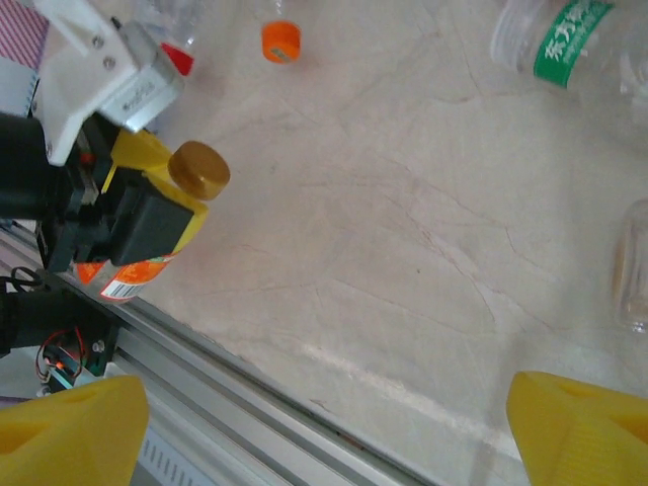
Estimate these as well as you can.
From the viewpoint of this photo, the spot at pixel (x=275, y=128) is 0.342 m away.
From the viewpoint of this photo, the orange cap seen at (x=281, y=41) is 0.299 m away.
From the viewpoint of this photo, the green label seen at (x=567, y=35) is 0.189 m away.
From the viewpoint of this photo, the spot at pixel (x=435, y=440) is 0.248 m away.
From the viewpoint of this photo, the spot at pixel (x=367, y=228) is 0.288 m away.
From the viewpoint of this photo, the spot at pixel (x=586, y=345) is 0.212 m away.
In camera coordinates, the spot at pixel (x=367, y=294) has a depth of 0.283 m.
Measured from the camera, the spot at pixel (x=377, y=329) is 0.277 m away.
